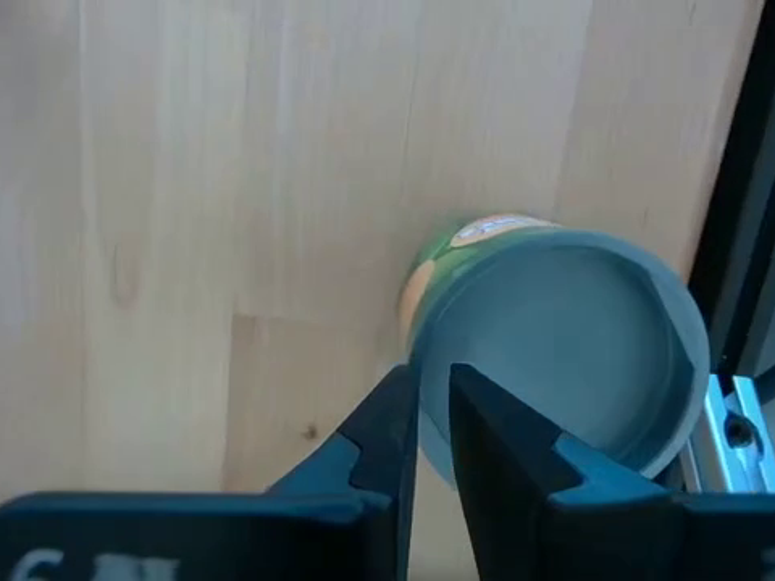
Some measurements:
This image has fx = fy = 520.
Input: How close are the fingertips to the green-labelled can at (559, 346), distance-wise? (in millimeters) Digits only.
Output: 34
